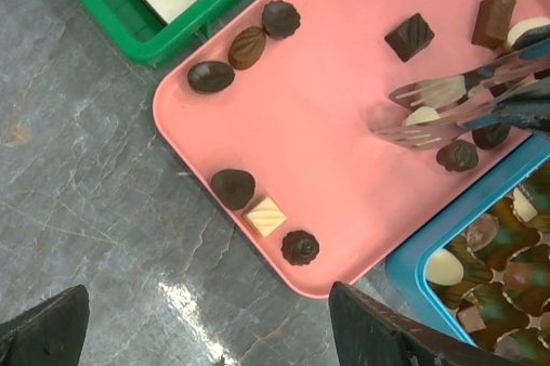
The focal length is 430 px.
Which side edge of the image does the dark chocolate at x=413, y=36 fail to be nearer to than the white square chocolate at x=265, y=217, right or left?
left
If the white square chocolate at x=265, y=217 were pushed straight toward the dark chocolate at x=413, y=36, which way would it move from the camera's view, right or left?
right
